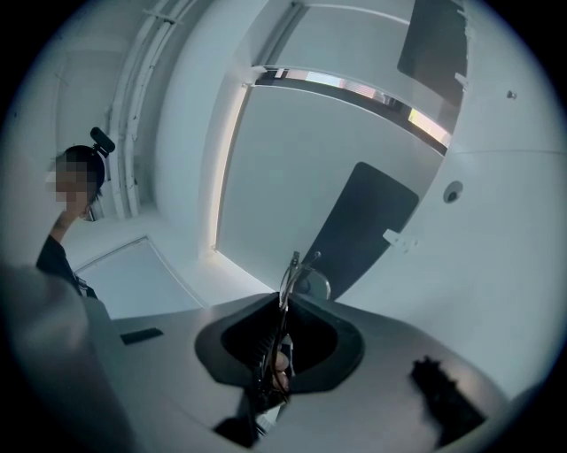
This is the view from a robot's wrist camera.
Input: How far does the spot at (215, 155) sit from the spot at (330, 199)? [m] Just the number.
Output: 0.750
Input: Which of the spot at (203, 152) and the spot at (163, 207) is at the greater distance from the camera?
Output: spot at (163, 207)
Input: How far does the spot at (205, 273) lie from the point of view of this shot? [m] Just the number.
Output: 0.985
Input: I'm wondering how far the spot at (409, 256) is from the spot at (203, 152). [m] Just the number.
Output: 1.057
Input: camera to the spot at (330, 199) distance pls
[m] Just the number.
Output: 0.627
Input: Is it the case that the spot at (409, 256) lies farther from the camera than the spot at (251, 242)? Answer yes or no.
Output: No.
